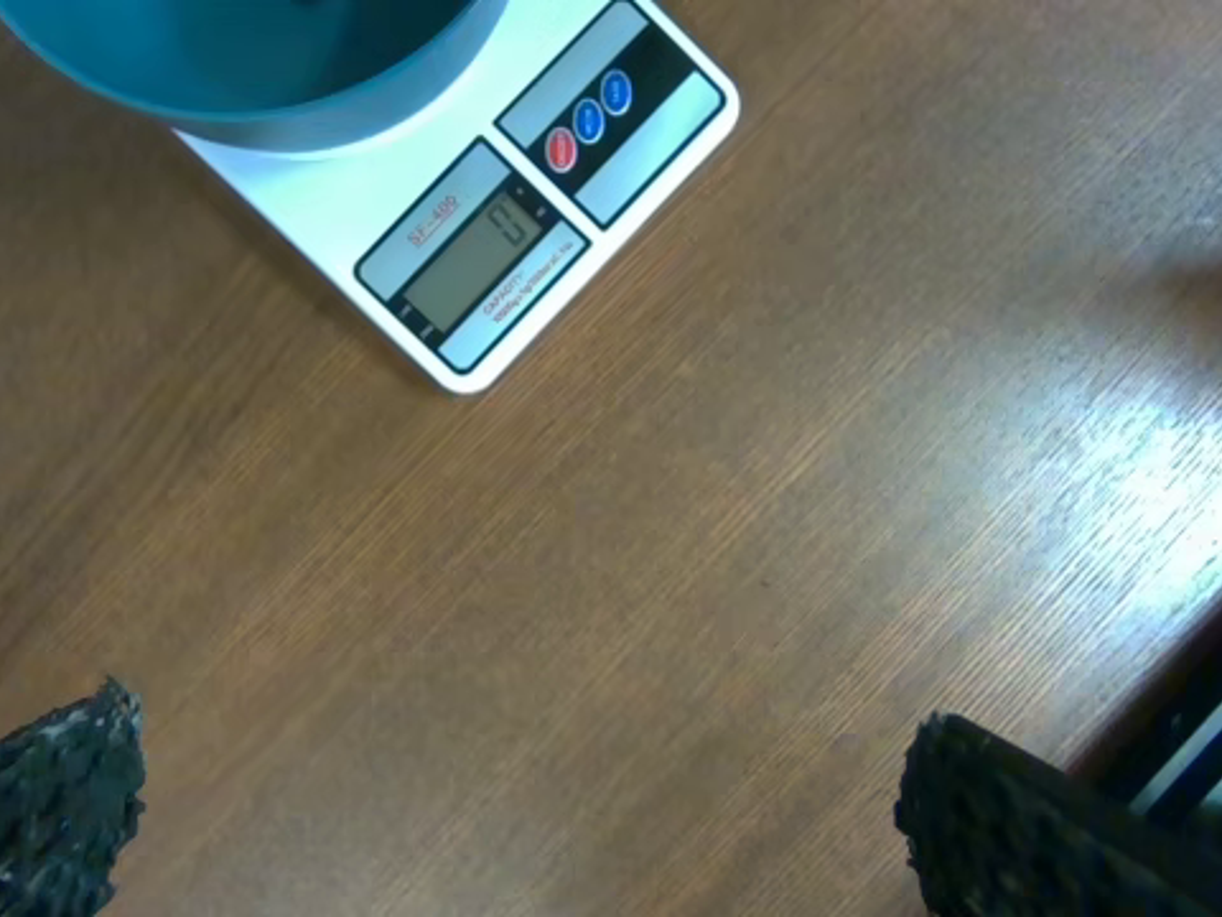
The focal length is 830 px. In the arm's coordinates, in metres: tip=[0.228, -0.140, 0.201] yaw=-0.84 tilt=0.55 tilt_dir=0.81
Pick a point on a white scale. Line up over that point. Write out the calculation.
White scale: at (459, 217)
Where the gripper would land: (559, 602)
Gap right in the picture ≈ -0.037 m
Gap up in the picture ≈ 0.138 m
Picture right, in the arm's axes = (cos(yaw), sin(yaw)) = (cos(-0.84), sin(-0.84)) = (0.667, -0.745)
Picture up, in the arm's axes = (-sin(yaw), cos(yaw)) = (0.745, 0.667)
Move = gap right * picture right + gap up * picture up = -0.037 * (0.667, -0.745) + 0.138 * (0.745, 0.667) = (0.078, 0.120) m
Target = tip + move = (0.228, -0.140) + (0.078, 0.120) = (0.306, -0.020) m
Distance to move = sqrt(0.078^2 + 0.120^2) = 0.143 m
Lined up before moving (within 0.02 m)? 0.143 >= 0.02, so no
